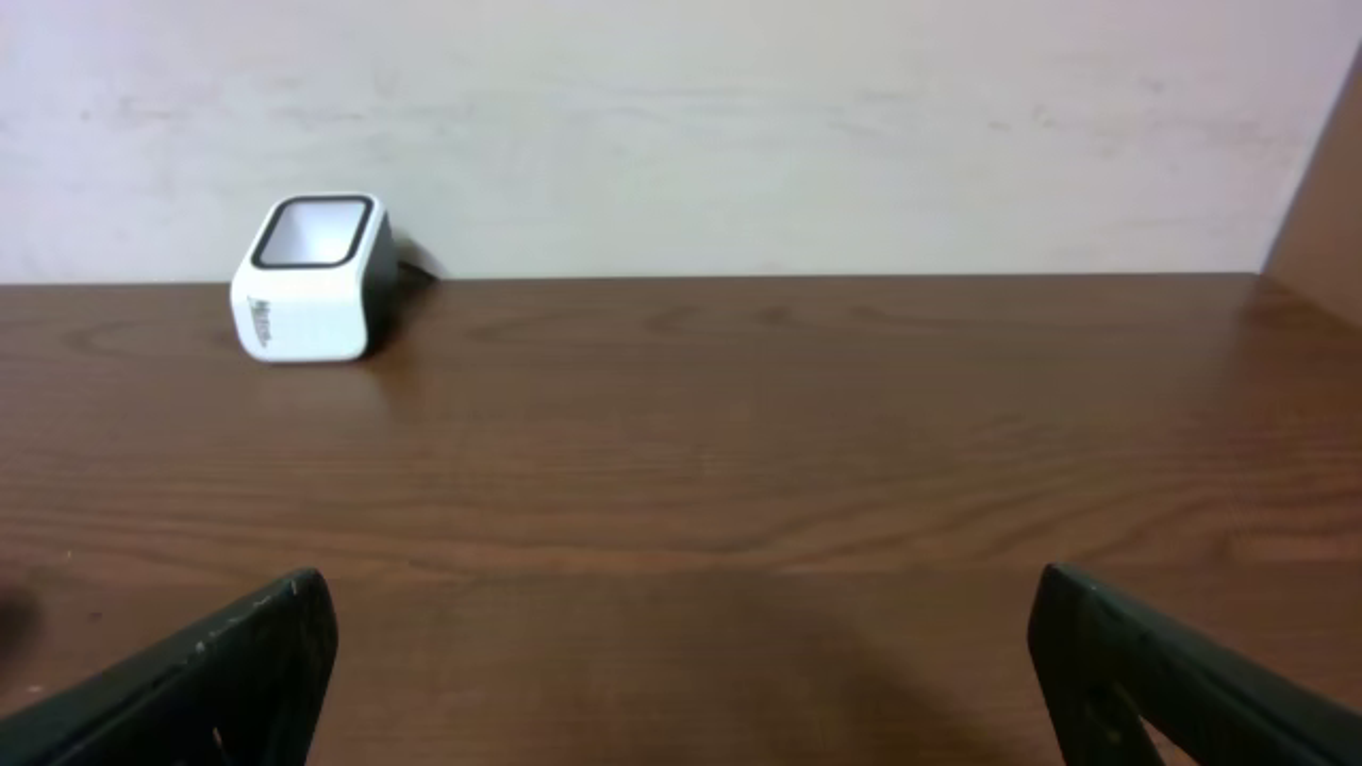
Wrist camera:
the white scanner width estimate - 109 millimeters
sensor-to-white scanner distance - 451 millimeters
